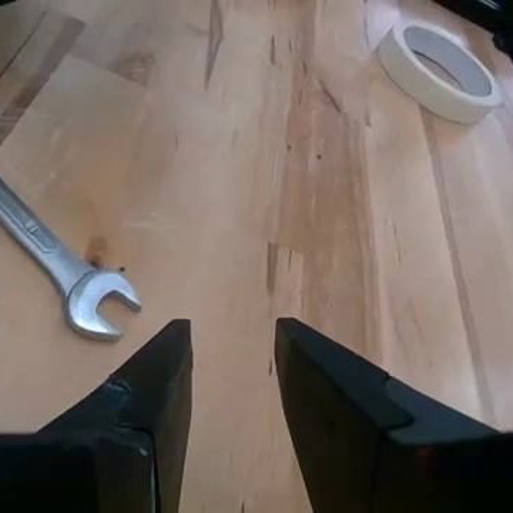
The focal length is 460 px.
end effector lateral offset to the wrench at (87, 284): 0.046 m to the left
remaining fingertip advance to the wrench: 0.049 m
